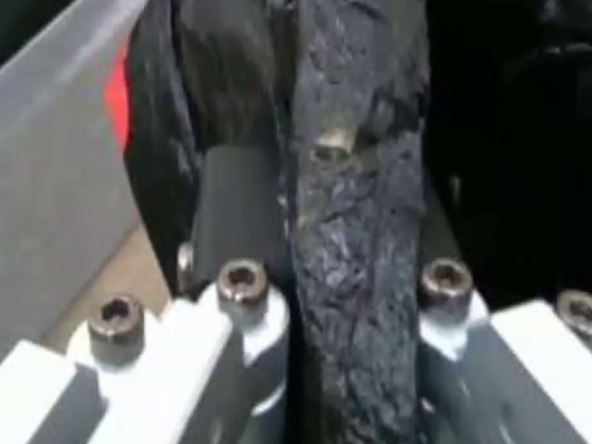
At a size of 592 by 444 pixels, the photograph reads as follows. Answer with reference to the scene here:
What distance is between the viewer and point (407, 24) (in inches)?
4.15

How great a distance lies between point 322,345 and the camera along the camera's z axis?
0.092 m

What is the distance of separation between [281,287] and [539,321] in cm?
3.6

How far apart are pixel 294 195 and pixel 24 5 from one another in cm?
41.8

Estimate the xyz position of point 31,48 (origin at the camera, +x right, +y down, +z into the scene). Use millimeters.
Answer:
(-204, -100, 465)

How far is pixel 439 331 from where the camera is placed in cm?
9.5

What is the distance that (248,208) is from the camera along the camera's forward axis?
0.355ft

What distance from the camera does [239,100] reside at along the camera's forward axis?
4.96 inches

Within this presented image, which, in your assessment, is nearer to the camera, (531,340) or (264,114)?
(531,340)

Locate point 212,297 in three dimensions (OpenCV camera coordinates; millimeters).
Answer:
(-13, 8, 95)

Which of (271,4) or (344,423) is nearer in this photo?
(344,423)

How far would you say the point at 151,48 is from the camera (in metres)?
0.149

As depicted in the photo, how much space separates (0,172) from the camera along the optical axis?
17.18 inches

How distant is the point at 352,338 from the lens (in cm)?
9.2

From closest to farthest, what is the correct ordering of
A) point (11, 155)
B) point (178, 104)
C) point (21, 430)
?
point (21, 430) → point (178, 104) → point (11, 155)

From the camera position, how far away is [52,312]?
53.0 centimetres

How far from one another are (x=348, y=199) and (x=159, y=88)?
6.9 centimetres

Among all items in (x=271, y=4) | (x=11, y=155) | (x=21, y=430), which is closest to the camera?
(x=21, y=430)

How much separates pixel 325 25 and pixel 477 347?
4.4 centimetres

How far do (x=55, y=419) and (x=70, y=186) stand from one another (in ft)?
1.485

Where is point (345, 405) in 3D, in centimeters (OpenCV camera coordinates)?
(0.7, 1.9, 9.0)

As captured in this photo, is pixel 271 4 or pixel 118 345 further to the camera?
pixel 271 4

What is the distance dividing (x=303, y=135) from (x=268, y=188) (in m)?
0.015
